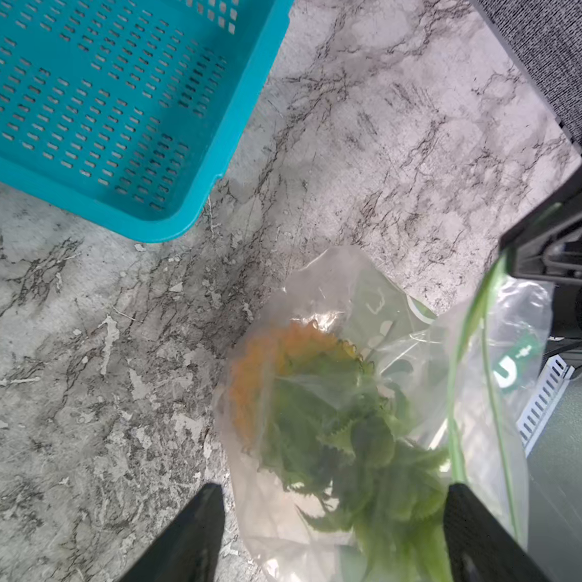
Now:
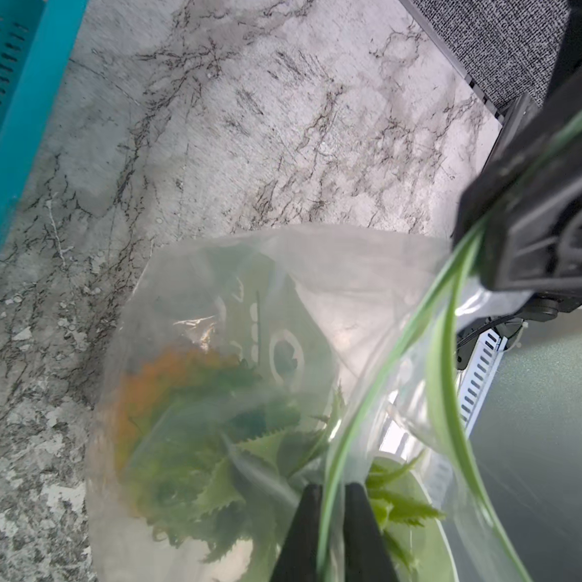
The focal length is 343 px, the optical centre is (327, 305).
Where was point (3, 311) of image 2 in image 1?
[166, 266]
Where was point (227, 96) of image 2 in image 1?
[350, 116]
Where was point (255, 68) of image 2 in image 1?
[375, 95]
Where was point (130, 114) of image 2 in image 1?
[275, 123]
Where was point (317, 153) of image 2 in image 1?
[418, 171]
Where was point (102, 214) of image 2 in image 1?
[245, 201]
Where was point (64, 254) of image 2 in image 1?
[213, 229]
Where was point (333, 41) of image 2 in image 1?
[442, 77]
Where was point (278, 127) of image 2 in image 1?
[388, 147]
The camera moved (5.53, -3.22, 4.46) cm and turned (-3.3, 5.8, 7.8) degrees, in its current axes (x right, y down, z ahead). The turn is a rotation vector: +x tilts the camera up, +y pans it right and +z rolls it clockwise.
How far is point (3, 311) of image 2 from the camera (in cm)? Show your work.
In image 1: (166, 266)
Lens distortion: small
Corrected for the turn = (166, 266) rotated by (3.3, -5.8, -7.8) degrees = (115, 269)
Disparity in x = 115 - 3 = 112 px
Pixels from centre = 115 - 327 = -212 px
Depth = (focal length * move right - pixels from centre * move ahead) / disparity = (343 * 5.53 - (-212) * 4.46) / 112 = (1896.79 - (-945.52)) / 112 = 2842.31 / 112 = 25.4 cm
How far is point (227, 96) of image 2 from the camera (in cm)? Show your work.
In image 1: (350, 116)
Lens distortion: small, but non-square pixels can throw off triangulation
Depth: about 33.0 cm
